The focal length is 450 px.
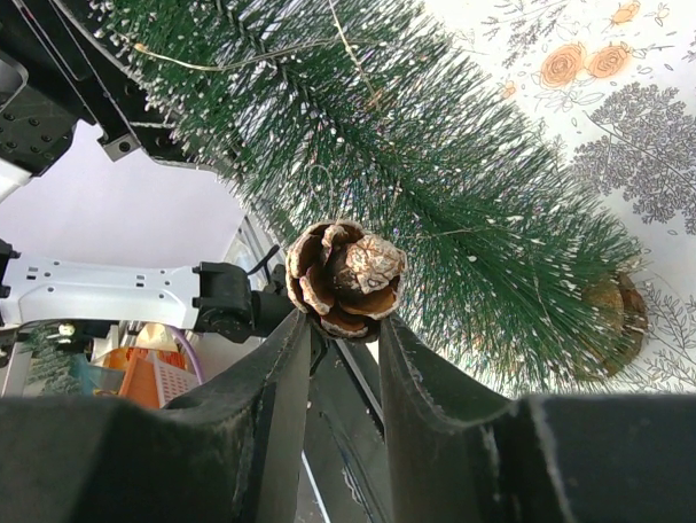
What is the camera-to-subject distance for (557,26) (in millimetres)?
401

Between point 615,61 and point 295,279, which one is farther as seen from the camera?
point 615,61

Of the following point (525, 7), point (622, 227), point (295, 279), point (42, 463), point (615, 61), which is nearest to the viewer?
point (42, 463)

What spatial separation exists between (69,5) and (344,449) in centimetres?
45.6

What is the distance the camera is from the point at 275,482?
0.246 feet

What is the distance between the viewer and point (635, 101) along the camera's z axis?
0.331m

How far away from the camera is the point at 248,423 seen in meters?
0.062

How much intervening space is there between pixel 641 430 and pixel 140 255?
0.891m

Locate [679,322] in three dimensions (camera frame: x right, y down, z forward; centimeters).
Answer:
(20.8, 3.8, 27.9)

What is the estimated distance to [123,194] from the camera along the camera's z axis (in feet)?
2.476

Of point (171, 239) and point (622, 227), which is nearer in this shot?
point (622, 227)

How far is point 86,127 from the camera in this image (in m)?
0.678

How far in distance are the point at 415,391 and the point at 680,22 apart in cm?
38.3

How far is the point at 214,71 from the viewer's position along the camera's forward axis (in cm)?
13.7

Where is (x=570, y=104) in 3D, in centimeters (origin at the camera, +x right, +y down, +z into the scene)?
(18.6, -13.1, 37.3)

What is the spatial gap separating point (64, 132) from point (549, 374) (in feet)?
1.139

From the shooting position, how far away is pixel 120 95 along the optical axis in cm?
22.3

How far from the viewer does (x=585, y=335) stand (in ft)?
0.745

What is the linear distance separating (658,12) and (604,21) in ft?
0.132

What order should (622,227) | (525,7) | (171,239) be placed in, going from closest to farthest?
(622,227), (525,7), (171,239)

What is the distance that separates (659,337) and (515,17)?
13.10 inches

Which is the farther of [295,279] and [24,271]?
[24,271]

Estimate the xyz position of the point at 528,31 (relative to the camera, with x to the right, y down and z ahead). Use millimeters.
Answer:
(172, -220, 426)
